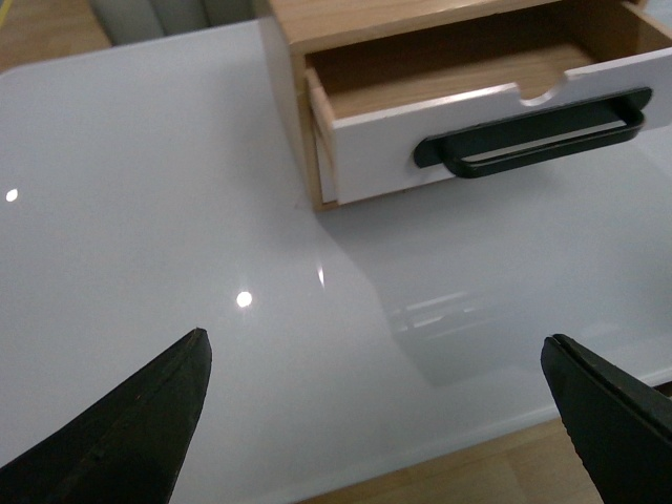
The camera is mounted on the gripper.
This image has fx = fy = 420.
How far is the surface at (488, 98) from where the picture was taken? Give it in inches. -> 11.6 inches from the camera.
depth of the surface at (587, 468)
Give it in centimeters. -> About 8.5 centimeters.
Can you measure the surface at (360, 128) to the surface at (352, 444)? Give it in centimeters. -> Close to 25.3 centimeters.
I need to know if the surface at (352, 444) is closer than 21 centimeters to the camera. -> Nope
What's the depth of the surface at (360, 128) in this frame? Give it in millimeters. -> The camera is 287 millimeters from the surface at (360, 128).
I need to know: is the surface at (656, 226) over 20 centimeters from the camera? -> Yep
